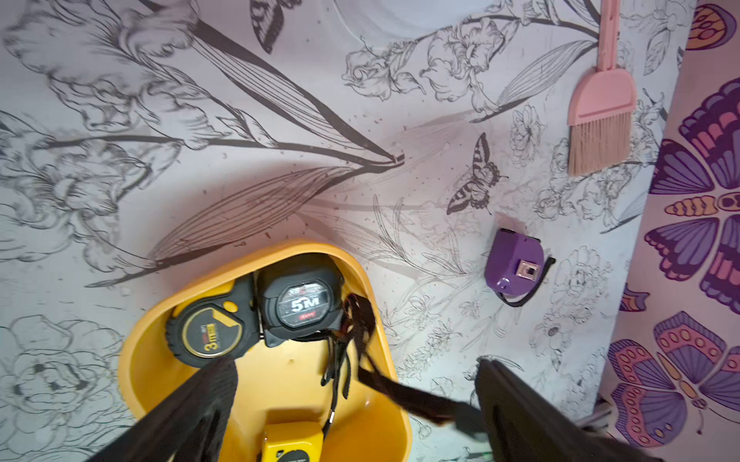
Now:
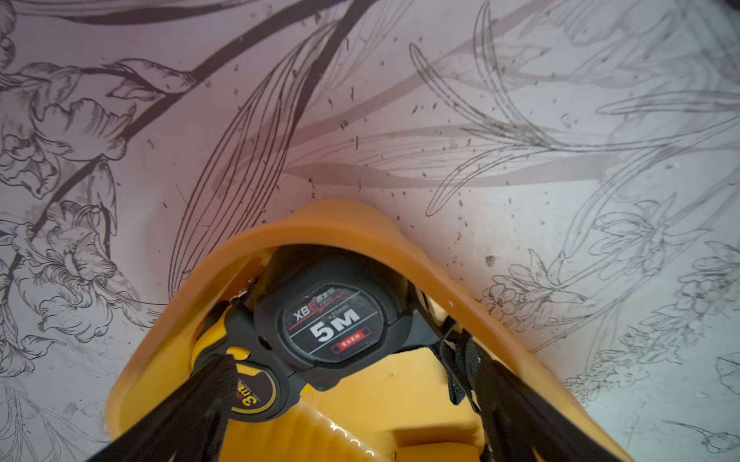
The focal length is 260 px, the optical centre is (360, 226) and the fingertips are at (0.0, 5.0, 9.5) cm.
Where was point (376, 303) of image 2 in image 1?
[330, 299]
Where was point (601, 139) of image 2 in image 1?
[419, 264]
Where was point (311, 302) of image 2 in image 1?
[302, 286]
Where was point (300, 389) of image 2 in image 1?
[250, 346]
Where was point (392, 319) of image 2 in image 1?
[332, 309]
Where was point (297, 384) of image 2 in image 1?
[252, 341]
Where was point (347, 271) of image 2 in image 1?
[331, 277]
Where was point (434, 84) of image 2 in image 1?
[377, 213]
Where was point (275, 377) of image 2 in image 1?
[243, 332]
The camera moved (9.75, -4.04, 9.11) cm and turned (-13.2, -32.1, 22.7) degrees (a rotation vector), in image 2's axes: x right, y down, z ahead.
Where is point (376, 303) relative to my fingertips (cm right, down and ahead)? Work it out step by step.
Same point in image 1: (330, 299)
Lens distortion: small
With the camera's turn undone = (330, 299) rotated by (13.2, 32.1, -22.7) degrees = (501, 218)
Parallax in x = 501 − 376 = 125 px
Pixels from centre = 501 − 360 = 141 px
Depth = (focal length × move right − pixels from centre × move ahead) / parallax = (260 × 9.75 − 141 × 9.11) / 125 = (2535 − 1284.51) / 125 = 1250.49 / 125 = 10.0 cm
Right of the camera ≈ 0.6 cm
Down from the camera ≈ 2.8 cm
From the fingertips = (right, down, depth) − fingertips = (0.6, 2.8, 10.0) − (0.0, 5.0, 9.5) = (0.6, -2.2, 0.5) cm
Is that point where the fingertips would close? no
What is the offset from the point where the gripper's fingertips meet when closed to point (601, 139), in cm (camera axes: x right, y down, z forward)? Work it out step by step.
Same point in image 1: (419, 264)
Lens distortion: small, but non-square pixels can throw off triangulation
Estimated depth ≈ 11.6 cm
Right of the camera ≈ 10.8 cm
Down from the camera ≈ -3.7 cm
From the fingertips = (right, down, depth) − fingertips = (10.8, -3.7, 11.6) − (0.0, 5.0, 9.5) = (10.8, -8.7, 2.1) cm
Is that point where the fingertips would close? no
